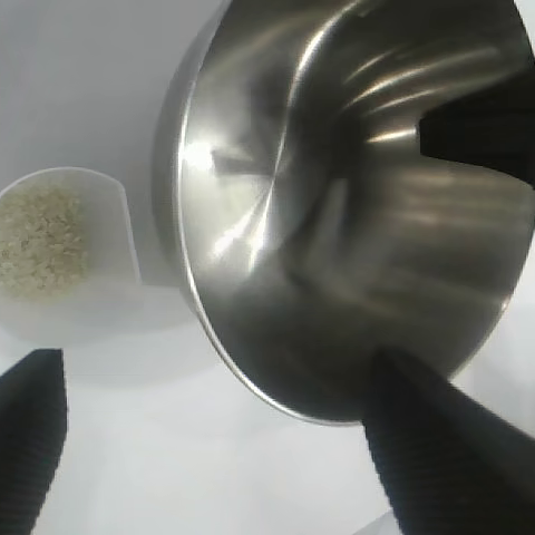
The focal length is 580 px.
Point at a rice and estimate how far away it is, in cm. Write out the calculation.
Pixel: (30, 251)
Opposite edges: (28, 300), (37, 181)
Span in pixels = sqrt((37 - 28)^2 + (300 - 181)^2) = 119 px
True span ≈ 6.2 cm
Depth = focal length * true span / span in pixels = 580 * 6.2 / 119 = 30.2 cm
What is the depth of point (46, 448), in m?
0.110
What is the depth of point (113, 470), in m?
0.334
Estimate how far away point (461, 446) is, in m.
0.083
